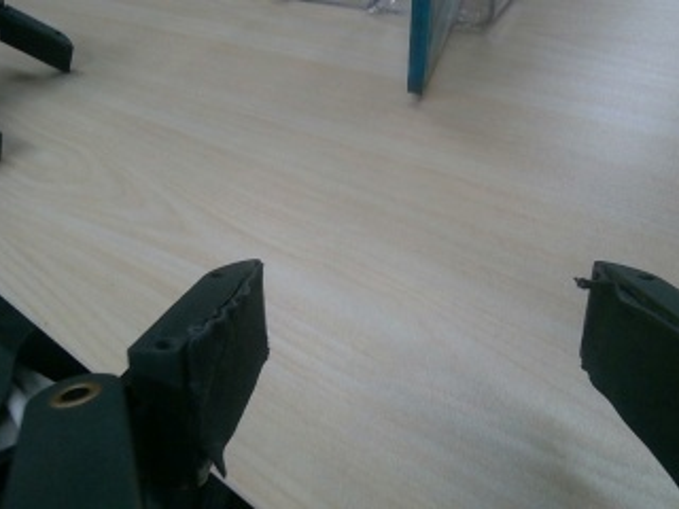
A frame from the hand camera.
Operator: Depth reading at the spot at (480, 164)?
Robot: ~19.1 cm
Operator: Do you think the spot at (266, 151) or the spot at (366, 297) is closer to the camera?
Robot: The spot at (366, 297)
Operator: How far is the spot at (395, 312) away from the spot at (480, 164)?
Robot: ~7.8 cm
Operator: What's the z-distance of the spot at (395, 312) from the camera?
Robot: ~15.7 cm
Operator: Is the distance from the camera to the spot at (476, 340) greater than the distance to the spot at (291, 281)? Yes or no?
Robot: No
Operator: Please estimate how far the spot at (291, 281) lies from the spot at (366, 297).
Robot: ~3.0 cm
